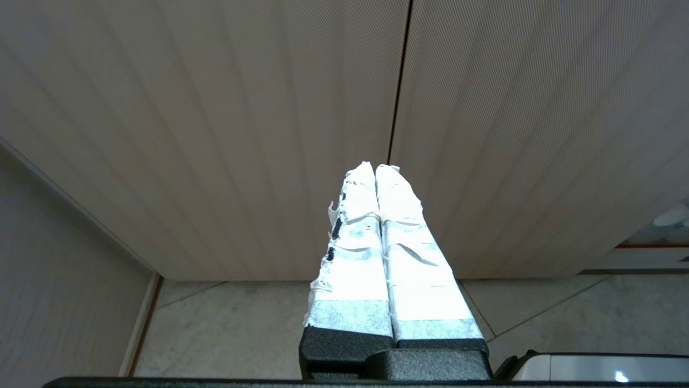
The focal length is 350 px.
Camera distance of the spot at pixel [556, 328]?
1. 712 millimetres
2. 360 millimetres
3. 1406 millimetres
1. 712 millimetres
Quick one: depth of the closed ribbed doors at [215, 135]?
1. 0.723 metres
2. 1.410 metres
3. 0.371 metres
3. 0.371 metres
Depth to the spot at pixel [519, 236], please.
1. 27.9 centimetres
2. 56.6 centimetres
2. 56.6 centimetres
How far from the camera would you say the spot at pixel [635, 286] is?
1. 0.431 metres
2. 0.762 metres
2. 0.762 metres
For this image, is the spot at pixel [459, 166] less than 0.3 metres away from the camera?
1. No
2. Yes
1. No
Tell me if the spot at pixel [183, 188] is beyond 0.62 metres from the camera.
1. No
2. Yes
1. No
